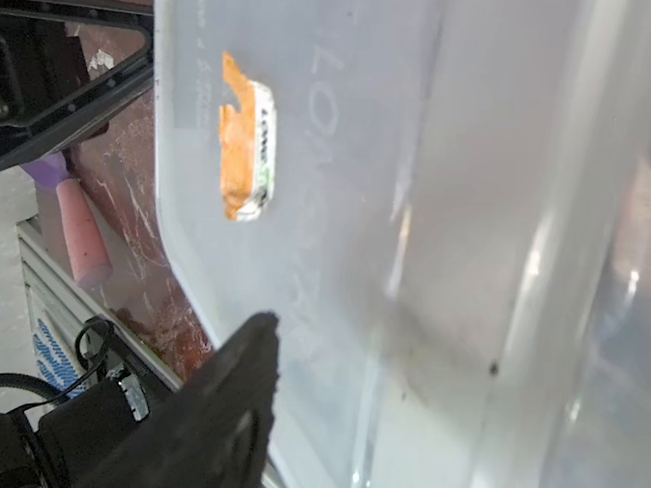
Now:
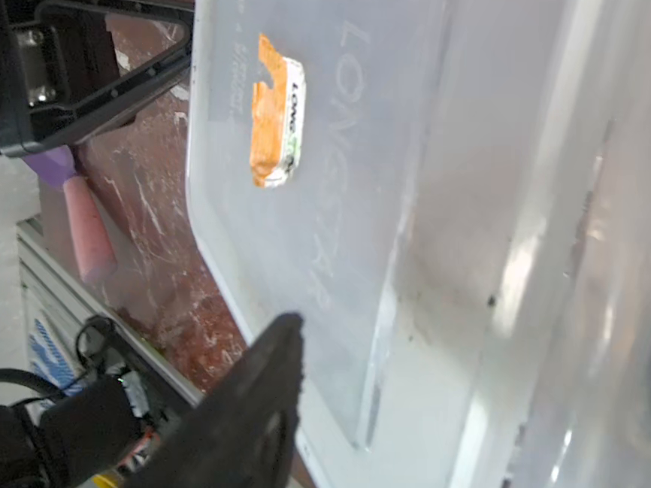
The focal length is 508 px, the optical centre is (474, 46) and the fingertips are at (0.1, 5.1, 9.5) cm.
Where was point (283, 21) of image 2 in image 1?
[247, 39]
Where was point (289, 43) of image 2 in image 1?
[255, 65]
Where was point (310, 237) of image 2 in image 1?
[289, 278]
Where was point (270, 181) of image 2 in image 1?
[243, 215]
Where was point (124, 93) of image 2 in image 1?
[83, 107]
